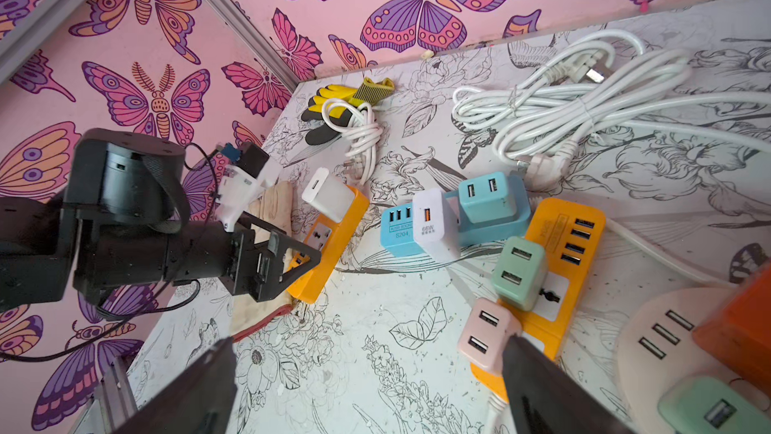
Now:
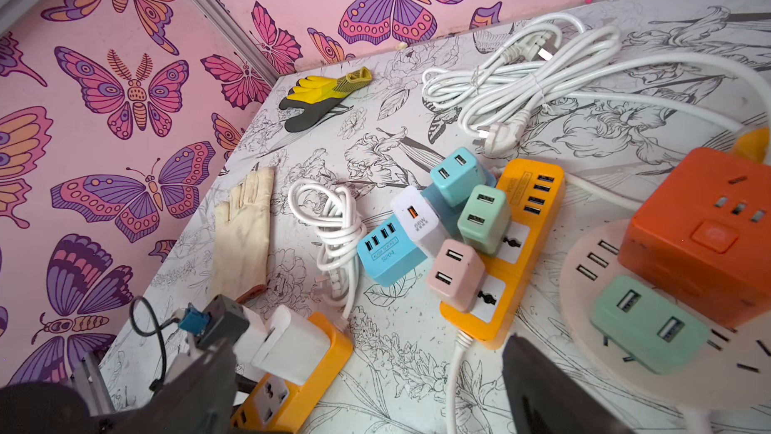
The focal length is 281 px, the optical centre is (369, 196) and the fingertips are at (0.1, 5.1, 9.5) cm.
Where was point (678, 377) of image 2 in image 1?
out of view
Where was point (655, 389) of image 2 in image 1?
out of view
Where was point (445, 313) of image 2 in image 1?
[479, 376]
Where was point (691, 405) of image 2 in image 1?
out of view
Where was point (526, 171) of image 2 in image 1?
[561, 214]
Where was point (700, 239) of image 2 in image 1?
out of view
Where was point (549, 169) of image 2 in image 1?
[588, 213]
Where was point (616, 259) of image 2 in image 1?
[690, 337]
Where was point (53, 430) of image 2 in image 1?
out of view
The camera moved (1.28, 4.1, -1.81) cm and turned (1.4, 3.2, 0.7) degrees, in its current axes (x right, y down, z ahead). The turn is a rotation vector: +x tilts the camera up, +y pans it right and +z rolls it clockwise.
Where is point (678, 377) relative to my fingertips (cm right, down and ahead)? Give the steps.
Same point in image 1: out of view, so can't triangulate
Estimated depth ~ 16.0 cm
Right of the camera ~ 17.7 cm
Down from the camera ~ 9.7 cm
From the fingertips = (right, down, depth) - fingertips = (17.7, 9.7, 16.0) - (0.1, 5.1, 9.5) = (17.6, 4.6, 6.5) cm
Would the fingertips close on that exact spot? no
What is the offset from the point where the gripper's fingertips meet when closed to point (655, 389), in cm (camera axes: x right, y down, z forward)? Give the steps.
Same point in image 1: out of view, so can't triangulate
Estimated depth ~ 16.2 cm
Right of the camera ~ 16.6 cm
Down from the camera ~ 10.4 cm
From the fingertips = (right, down, depth) - fingertips = (16.6, 10.4, 16.2) - (0.1, 5.1, 9.5) = (16.5, 5.3, 6.7) cm
Would the fingertips close on that exact spot? no
